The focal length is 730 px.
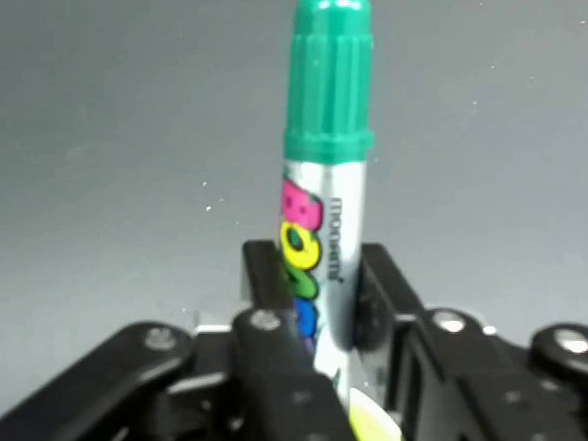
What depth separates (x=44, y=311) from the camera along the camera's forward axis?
0.303m

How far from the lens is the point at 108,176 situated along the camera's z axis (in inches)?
13.14

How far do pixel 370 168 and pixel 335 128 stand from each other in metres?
0.237

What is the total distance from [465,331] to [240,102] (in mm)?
260

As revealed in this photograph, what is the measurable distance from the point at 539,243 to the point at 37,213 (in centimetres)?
25.8

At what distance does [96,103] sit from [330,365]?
0.225 meters

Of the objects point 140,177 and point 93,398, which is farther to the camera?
point 140,177

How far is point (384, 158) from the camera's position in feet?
1.285

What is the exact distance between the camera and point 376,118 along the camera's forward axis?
1.310 ft

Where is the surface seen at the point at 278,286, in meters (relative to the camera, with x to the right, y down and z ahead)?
(-0.003, 0.013, 0.146)

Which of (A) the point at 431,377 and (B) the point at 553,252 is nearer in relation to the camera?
(A) the point at 431,377

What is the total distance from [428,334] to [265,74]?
0.898 ft

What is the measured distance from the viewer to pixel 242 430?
11.0cm

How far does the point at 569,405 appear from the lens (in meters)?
0.123

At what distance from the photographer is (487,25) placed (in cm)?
45.1

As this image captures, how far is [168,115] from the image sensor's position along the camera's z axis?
355mm

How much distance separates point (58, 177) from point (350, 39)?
21.3cm

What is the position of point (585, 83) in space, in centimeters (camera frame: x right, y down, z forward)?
(17.0, -8.1, 46.1)

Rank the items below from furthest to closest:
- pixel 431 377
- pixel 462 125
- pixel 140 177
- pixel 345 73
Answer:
pixel 462 125 → pixel 140 177 → pixel 345 73 → pixel 431 377

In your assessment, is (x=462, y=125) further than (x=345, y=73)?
Yes

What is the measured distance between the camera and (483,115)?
42.6 centimetres

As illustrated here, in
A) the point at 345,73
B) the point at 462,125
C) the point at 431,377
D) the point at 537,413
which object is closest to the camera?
the point at 537,413

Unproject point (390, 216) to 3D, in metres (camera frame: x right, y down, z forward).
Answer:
(0.047, -0.002, 0.381)
